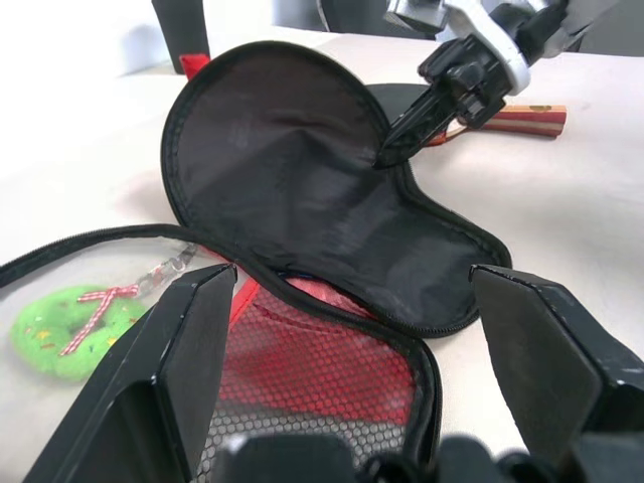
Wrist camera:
> what depth is the table tennis paddle near (508, 117) at
Measure in centimeters.
40.2 cm from the camera.
> what depth is pixel (365, 95) at
Measure in centimeters.
29.8 cm from the camera.
> what depth is pixel (219, 72) at
Measure in centimeters.
26.5 cm from the camera.
> what depth is pixel (216, 282) at
Measure in centimeters.
8.9 cm from the camera.
